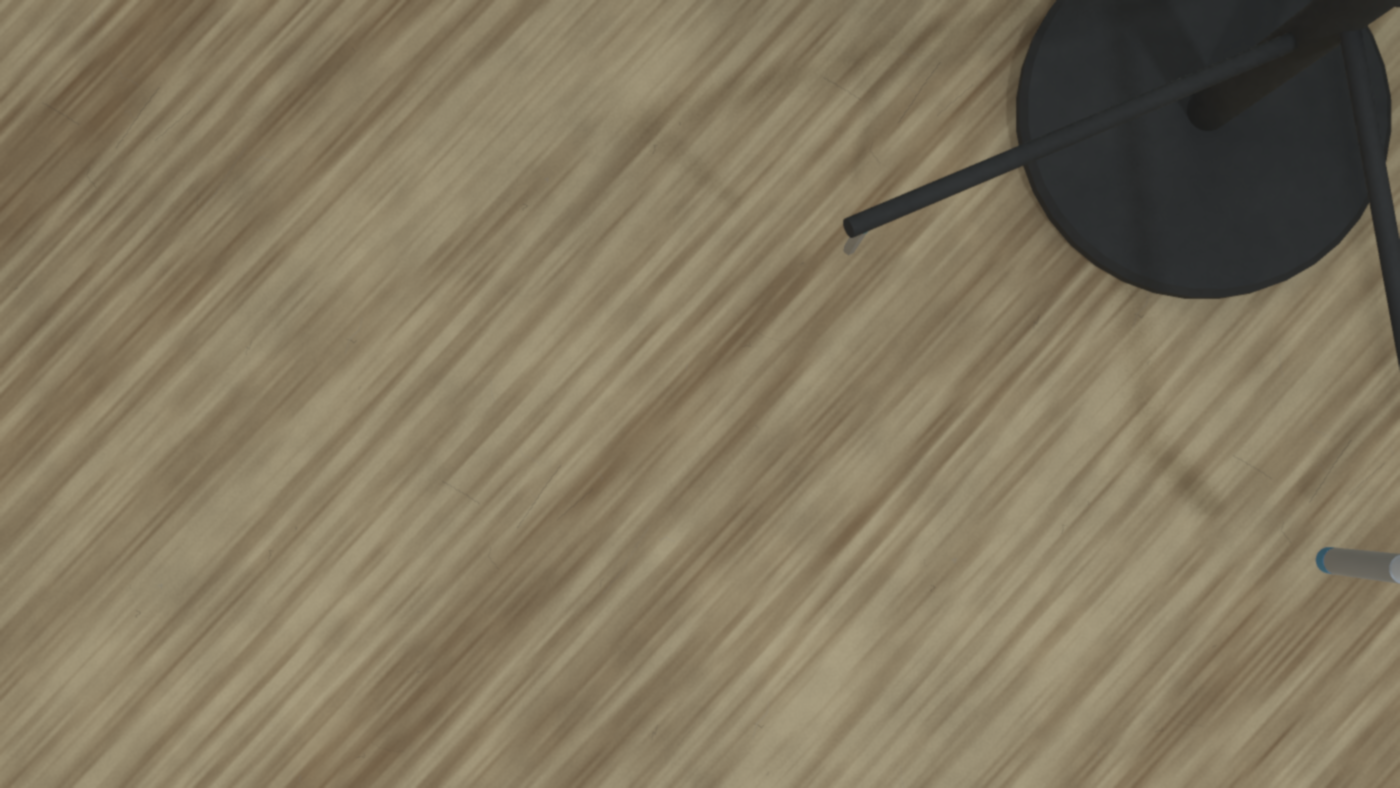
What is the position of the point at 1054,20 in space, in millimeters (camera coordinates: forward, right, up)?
(677, 144, 152)

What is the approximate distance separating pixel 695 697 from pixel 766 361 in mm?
140

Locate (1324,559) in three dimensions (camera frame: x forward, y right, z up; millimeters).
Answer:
(590, 222, -59)

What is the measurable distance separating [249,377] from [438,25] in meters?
0.165

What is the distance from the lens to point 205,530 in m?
0.680

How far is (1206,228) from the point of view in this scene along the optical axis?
2.205 ft

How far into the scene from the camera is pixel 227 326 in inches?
26.95

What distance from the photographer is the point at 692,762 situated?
0.675 meters

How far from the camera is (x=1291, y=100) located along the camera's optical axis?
2.215 ft

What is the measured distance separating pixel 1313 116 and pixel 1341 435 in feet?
0.428

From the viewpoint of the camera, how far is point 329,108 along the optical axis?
689 mm

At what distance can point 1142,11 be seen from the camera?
0.677m

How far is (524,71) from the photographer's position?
27.17 inches

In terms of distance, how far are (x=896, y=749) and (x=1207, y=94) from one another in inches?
11.32

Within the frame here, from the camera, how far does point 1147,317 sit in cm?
68.4

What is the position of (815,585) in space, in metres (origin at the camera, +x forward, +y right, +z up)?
(0.678, 0.047, -0.078)

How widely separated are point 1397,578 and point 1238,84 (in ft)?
0.632

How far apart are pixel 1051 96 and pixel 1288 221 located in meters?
0.108
